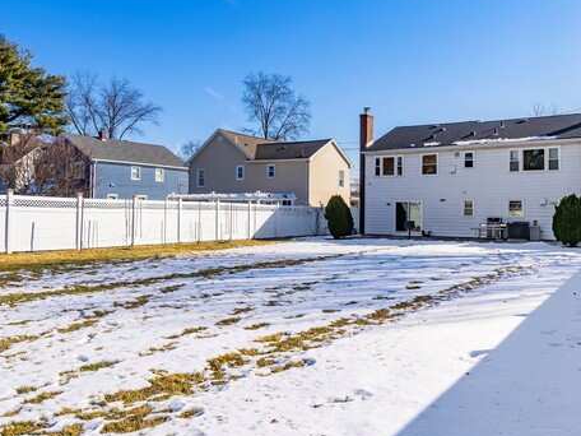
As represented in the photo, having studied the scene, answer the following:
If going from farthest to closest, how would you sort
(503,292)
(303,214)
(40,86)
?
(40,86), (303,214), (503,292)

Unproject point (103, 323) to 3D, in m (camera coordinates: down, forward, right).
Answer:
(1.26, 6.29, -2.24)

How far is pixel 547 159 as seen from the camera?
75.0ft

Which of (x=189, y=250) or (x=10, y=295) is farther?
(x=189, y=250)

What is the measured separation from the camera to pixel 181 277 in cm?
1059

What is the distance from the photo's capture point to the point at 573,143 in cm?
2205

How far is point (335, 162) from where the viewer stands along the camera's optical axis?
35.4 m

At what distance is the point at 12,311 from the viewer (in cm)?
706

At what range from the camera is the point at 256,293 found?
8.44 m

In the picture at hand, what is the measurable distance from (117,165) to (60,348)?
102 feet

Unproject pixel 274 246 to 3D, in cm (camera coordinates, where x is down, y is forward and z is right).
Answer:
(111, 1984, -60)

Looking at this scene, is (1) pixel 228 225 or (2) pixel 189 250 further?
(1) pixel 228 225

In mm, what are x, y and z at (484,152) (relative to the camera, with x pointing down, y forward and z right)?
(-3261, 24335, 9662)

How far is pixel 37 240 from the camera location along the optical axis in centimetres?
1591

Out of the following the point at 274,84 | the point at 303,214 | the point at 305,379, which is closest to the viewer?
the point at 305,379

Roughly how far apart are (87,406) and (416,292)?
593cm

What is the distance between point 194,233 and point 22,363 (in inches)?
660

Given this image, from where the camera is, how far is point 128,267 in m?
12.7

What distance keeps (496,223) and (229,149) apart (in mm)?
18326

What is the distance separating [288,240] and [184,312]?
17.1 meters

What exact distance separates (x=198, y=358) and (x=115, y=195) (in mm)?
31480

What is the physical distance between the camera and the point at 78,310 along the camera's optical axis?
709 cm
